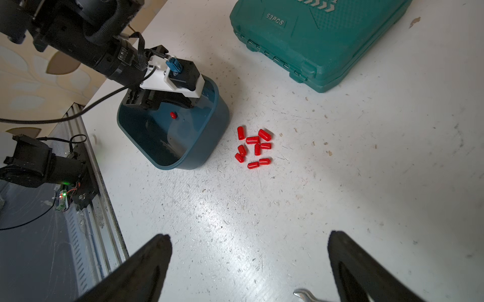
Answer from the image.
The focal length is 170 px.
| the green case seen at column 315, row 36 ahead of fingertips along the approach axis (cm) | 22 |
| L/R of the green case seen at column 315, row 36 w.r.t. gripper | right |
